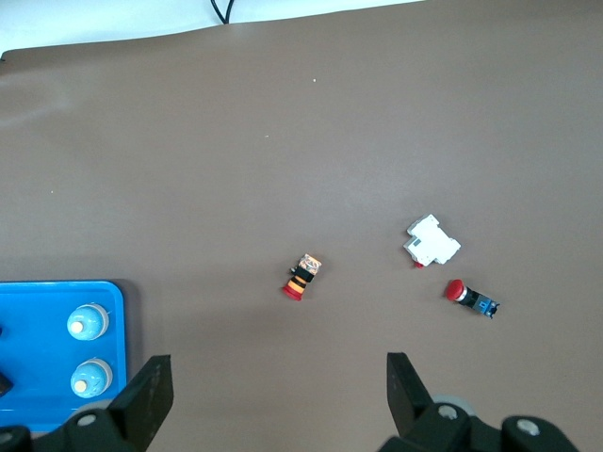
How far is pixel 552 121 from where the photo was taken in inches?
24.36

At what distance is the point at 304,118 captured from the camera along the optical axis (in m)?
0.64

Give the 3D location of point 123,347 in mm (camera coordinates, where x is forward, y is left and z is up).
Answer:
(625, 311, -208)

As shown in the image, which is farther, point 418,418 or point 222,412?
point 222,412

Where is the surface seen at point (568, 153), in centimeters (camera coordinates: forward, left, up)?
(61.8, -45.4, 12.8)

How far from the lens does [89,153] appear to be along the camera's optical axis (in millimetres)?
656

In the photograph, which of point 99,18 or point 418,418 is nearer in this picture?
point 418,418

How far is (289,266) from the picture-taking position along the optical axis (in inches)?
25.30

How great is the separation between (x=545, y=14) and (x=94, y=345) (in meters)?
0.98

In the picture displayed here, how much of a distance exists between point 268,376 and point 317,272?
0.674 ft

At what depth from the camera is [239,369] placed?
0.65m

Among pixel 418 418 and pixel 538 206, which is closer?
pixel 418 418

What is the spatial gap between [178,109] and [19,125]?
0.980ft

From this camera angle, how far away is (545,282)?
0.62m

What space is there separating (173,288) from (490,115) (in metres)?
0.63

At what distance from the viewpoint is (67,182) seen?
65.9 cm

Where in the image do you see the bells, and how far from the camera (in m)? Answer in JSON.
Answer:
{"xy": [87, 323], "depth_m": 0.619}

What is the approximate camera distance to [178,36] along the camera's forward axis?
25.43 inches
